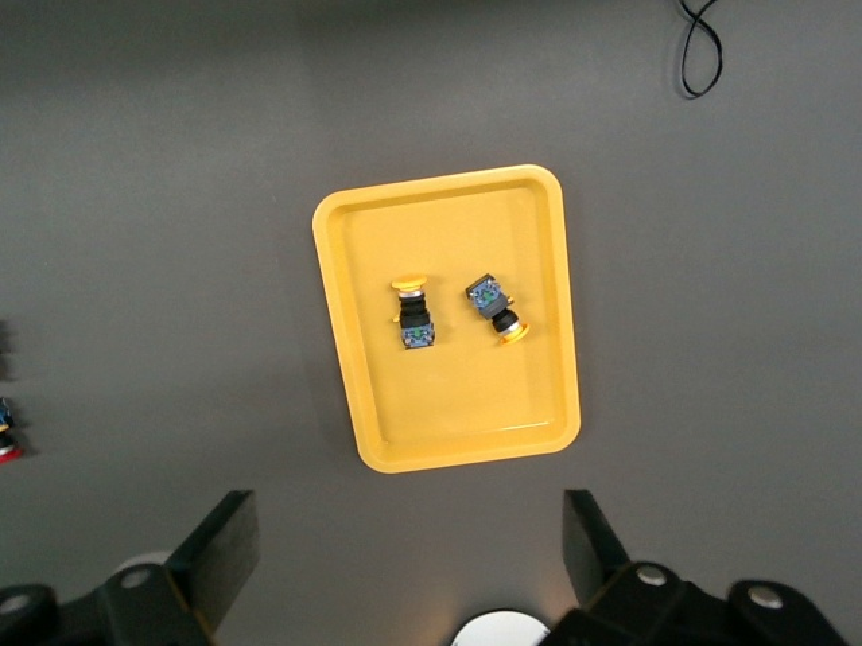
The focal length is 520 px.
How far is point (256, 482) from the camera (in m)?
0.667
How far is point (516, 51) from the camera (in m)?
0.535
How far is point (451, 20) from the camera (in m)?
0.527
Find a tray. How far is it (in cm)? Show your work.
Location: (458, 396)
Edge pixels: (432, 177), (473, 462)
Size in pixels = √((473 − 432)² + (462 − 177)²) = 288 px
Physical size ≈ 33.6 cm
Distance from the camera = focal length × physical size ÷ size in pixels = 520 × 33.6 ÷ 288 = 60.7 cm
